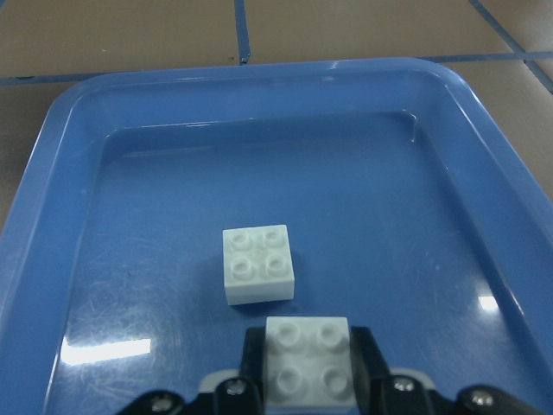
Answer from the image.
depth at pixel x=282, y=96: 0.28 m
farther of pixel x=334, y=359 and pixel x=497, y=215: pixel x=497, y=215
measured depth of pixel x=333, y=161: 0.26 m
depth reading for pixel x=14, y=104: 0.30 m
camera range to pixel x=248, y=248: 0.19 m
